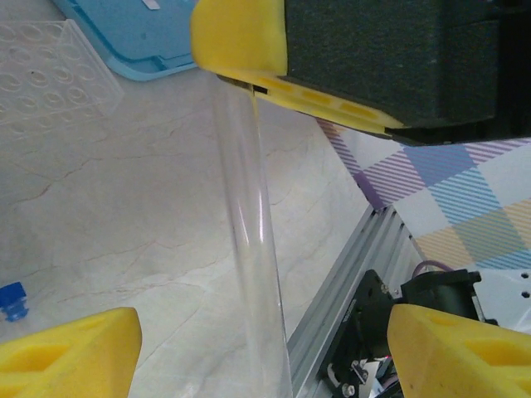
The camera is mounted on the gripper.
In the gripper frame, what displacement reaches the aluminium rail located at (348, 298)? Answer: right: 11.6 cm, then down: 23.2 cm, then forward: 25.9 cm
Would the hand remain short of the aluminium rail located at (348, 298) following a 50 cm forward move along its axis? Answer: nope
